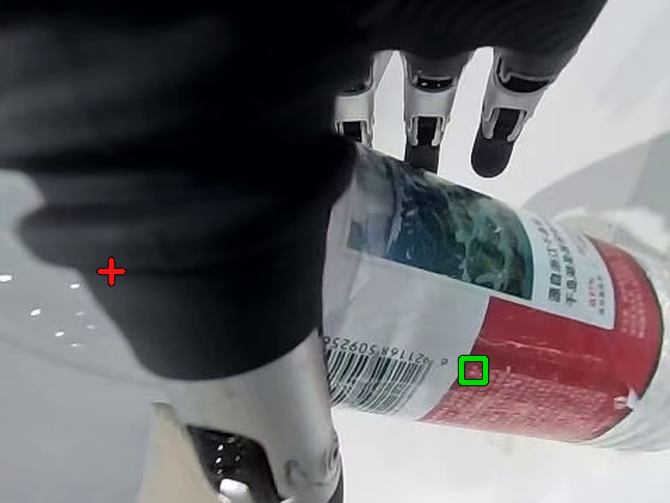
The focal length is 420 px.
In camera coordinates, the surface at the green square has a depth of 0.089 metres.
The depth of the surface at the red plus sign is 0.052 metres.
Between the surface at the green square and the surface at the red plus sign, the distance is 0.071 metres.
